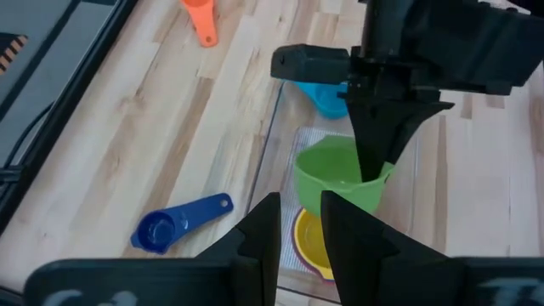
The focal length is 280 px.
Q1. The gripper needs to line up with the green cup; what side-to-side move does that take?
a: right 0.037 m
b: left 0.037 m
A1. a

Q2. Along the gripper's forward direction, how far do the fingertips have left to the green cup?
a: 0.134 m
b: 0.085 m
A2. a

